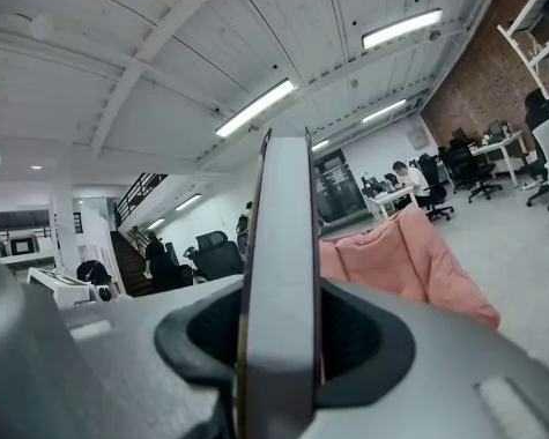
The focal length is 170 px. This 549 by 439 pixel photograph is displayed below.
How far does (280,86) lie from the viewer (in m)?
1.67

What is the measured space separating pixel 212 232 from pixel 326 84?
8.934 ft

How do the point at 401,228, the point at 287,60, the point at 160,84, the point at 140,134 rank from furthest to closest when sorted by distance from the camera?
1. the point at 140,134
2. the point at 287,60
3. the point at 160,84
4. the point at 401,228

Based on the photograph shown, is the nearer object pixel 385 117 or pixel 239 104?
pixel 239 104

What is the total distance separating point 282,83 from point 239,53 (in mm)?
623

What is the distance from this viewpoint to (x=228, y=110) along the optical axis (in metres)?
2.22

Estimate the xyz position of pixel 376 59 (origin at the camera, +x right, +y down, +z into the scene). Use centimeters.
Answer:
(156.7, -243.7, 175.2)

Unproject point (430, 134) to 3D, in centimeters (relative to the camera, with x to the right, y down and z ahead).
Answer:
(491.2, -251.9, 385.3)

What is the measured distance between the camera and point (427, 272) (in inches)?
24.97

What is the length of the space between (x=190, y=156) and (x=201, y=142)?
1.642 feet

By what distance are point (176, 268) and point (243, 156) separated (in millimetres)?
3463

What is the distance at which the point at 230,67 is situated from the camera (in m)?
1.60

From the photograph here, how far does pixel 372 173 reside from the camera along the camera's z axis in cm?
481.3

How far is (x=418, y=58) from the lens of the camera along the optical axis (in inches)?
75.48

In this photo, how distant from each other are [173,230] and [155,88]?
4.82m

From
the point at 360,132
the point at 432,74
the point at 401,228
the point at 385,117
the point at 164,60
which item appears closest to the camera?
the point at 401,228

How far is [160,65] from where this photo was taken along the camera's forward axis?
3.994 ft

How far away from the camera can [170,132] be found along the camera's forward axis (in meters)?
2.34

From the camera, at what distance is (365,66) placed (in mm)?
1858

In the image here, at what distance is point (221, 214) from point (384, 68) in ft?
17.22

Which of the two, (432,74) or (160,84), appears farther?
(432,74)

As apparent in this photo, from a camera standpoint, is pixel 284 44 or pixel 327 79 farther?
pixel 327 79

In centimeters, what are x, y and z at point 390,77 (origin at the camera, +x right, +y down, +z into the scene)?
(246.8, -296.0, 251.5)
